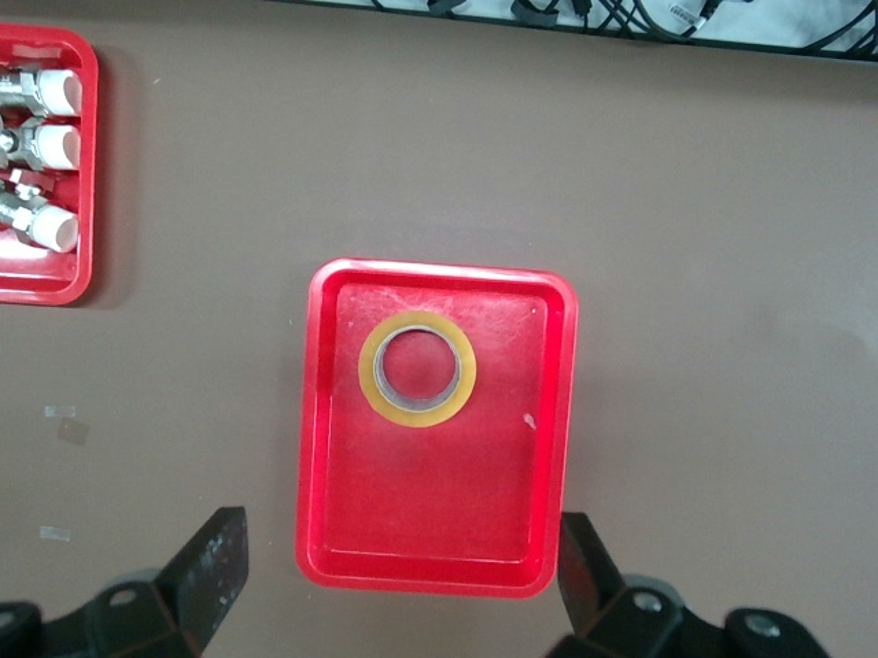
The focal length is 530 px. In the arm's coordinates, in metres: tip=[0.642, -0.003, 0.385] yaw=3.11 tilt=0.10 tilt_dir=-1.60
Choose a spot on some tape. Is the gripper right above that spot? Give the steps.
Tape: pixel (413, 411)
Spot straight below the gripper: (429, 381)
Gap right in the picture: about -0.014 m
Gap up in the picture: about -0.022 m
Picture right, in the arm's axes = (cos(yaw), sin(yaw)) = (cos(3.11), sin(3.11)) = (-1.000, 0.032)
Picture up, in the arm's axes = (-sin(yaw), cos(yaw)) = (-0.032, -1.000)
Move = gap right * picture right + gap up * picture up = -0.014 * (-1.000, 0.032) + (-0.022) * (-0.032, -1.000) = (0.015, 0.022) m
New position = tip + move = (0.642, -0.003) + (0.015, 0.022) = (0.657, 0.019) m
Length of the move = sqrt(0.015^2 + 0.022^2) = 0.027 m
Lined up (within 0.02 m)? 0.027 >= 0.02, so no
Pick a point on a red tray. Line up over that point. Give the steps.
Red tray: pixel (443, 507)
Spot straight below the gripper: (429, 381)
Gap right in the picture: about 0.012 m
Gap up in the picture: about -0.135 m
Picture right, in the arm's axes = (cos(yaw), sin(yaw)) = (cos(3.11), sin(3.11)) = (-1.000, 0.032)
Picture up, in the arm's axes = (-sin(yaw), cos(yaw)) = (-0.032, -1.000)
Move = gap right * picture right + gap up * picture up = 0.012 * (-1.000, 0.032) + (-0.135) * (-0.032, -1.000) = (-0.008, 0.135) m
New position = tip + move = (0.642, -0.003) + (-0.008, 0.135) = (0.634, 0.132) m
Length of the move = sqrt((-0.008)^2 + 0.135^2) = 0.135 m
Lined up already (within 0.02 m)? 0.135 >= 0.02, so no
